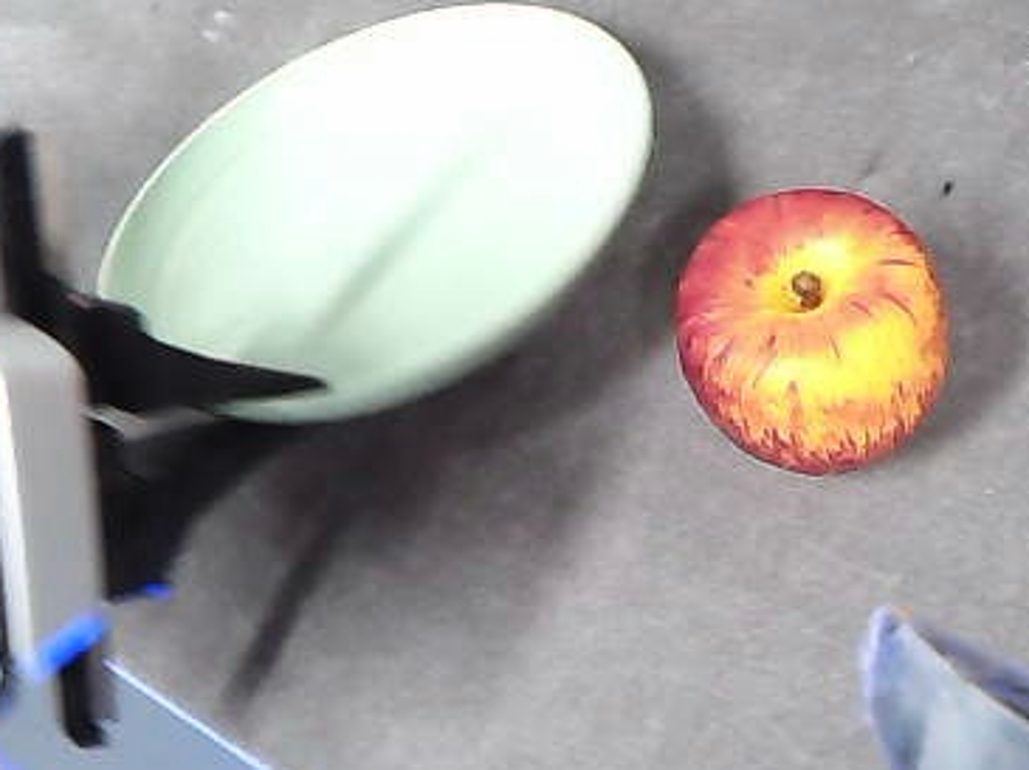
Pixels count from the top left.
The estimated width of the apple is 0.067 m.
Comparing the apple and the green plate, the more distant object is the green plate.
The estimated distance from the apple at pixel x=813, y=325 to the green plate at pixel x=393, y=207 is 0.178 m.
